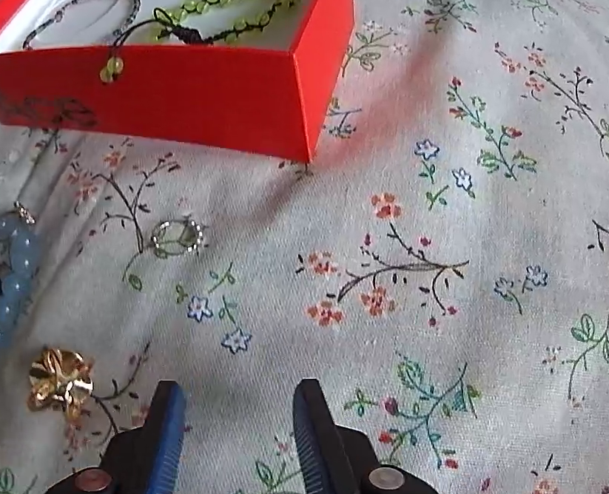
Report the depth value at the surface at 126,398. 139 millimetres.
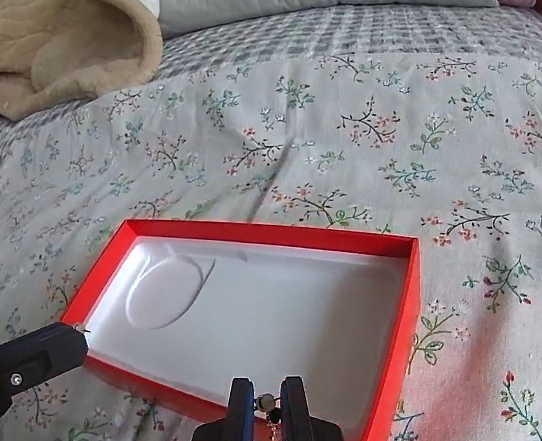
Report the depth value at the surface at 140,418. 205 millimetres.
